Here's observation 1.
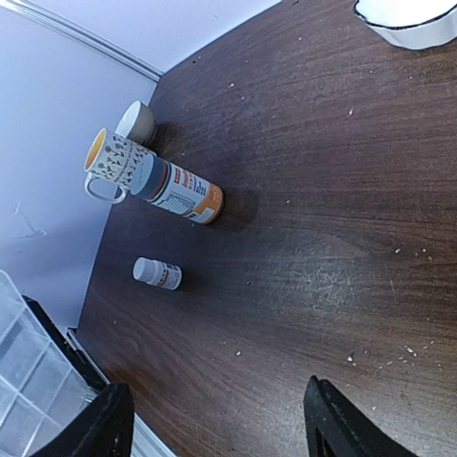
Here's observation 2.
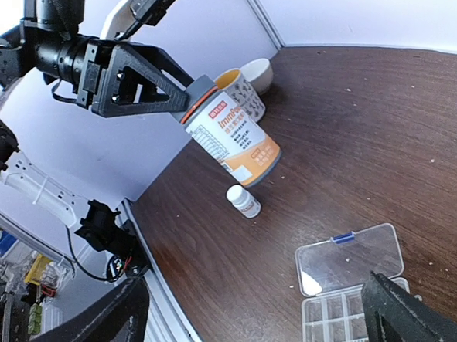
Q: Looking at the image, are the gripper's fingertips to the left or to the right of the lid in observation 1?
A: Right
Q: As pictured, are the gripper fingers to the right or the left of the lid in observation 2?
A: Left
